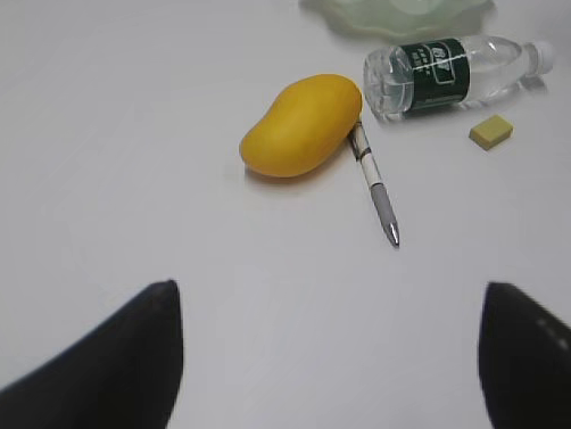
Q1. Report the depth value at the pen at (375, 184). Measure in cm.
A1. 44.1 centimeters

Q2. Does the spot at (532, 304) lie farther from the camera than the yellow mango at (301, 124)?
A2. No

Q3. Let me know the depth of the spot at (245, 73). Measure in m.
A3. 0.537 meters

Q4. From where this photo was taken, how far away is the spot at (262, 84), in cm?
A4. 52.7 centimeters

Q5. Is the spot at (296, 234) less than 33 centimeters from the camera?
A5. No

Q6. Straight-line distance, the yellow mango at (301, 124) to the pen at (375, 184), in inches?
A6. 3.0 inches

